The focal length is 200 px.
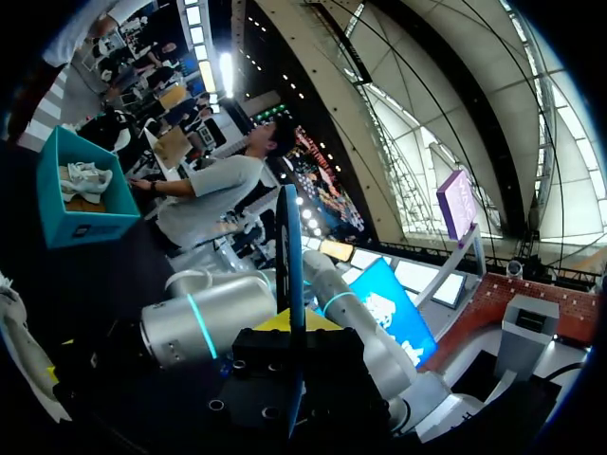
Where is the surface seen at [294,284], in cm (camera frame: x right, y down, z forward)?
(-0.3, 2.3, 8.6)

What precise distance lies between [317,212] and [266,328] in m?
6.735

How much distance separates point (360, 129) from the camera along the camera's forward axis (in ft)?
18.856

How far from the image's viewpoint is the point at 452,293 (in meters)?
2.152

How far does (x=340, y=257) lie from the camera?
5.341 meters

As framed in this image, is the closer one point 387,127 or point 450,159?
point 450,159

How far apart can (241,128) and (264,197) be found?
2.616 metres

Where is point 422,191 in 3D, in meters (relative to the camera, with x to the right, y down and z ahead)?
(3.627, -1.212, 5.164)

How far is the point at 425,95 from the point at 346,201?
4.483 metres

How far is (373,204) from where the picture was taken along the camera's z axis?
644.1 centimetres

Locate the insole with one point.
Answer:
(291, 275)

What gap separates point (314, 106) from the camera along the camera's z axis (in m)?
5.873

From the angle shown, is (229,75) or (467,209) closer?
(467,209)

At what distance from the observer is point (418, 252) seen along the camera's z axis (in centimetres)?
455.7

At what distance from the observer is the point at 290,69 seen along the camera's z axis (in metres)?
5.198

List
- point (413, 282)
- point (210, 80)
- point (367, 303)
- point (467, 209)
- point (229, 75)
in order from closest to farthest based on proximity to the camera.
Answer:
point (367, 303), point (467, 209), point (413, 282), point (210, 80), point (229, 75)

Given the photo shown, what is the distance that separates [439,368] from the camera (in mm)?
1342

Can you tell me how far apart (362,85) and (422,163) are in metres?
3.001
